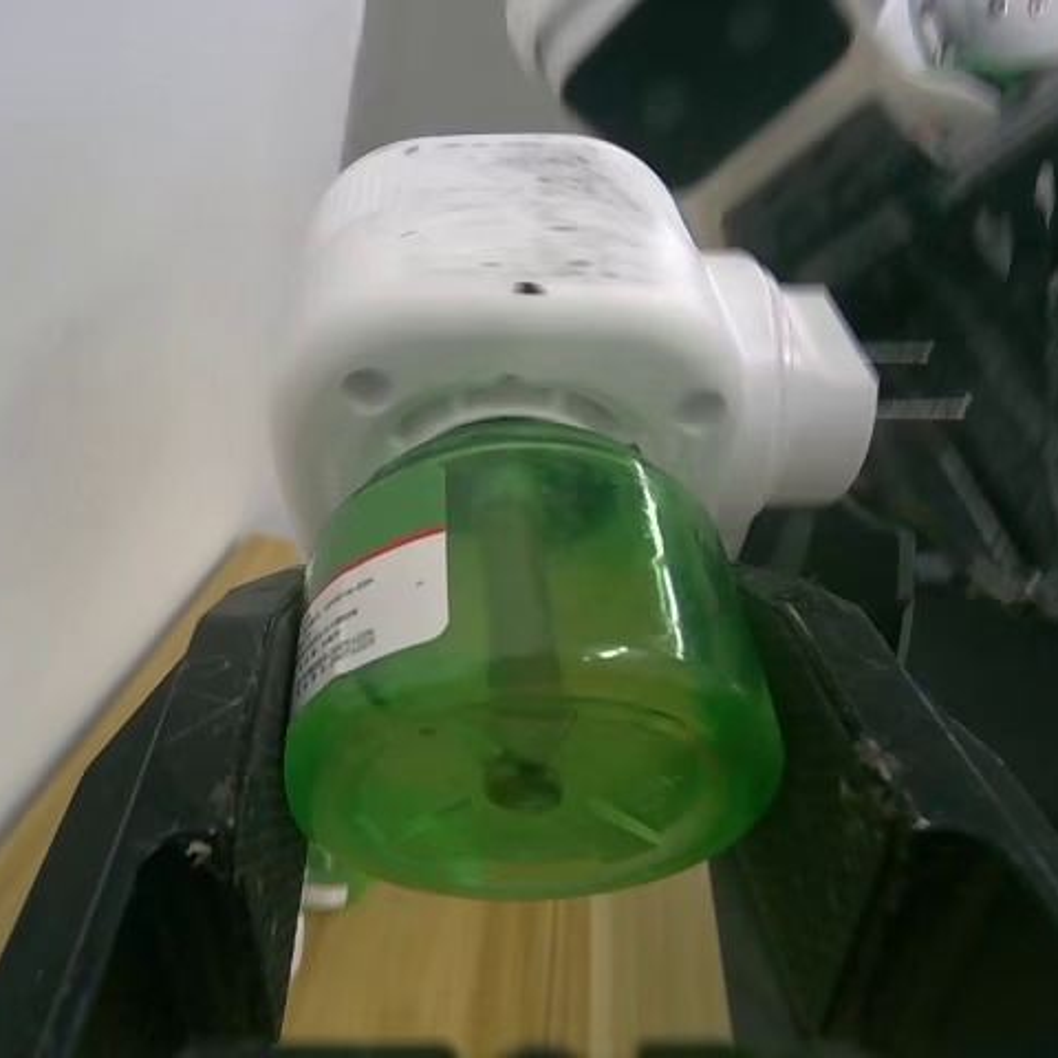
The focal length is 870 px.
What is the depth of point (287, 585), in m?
0.090
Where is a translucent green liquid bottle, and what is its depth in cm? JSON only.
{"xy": [536, 673], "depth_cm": 6.3}
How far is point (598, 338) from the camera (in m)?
0.083
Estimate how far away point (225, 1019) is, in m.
0.066
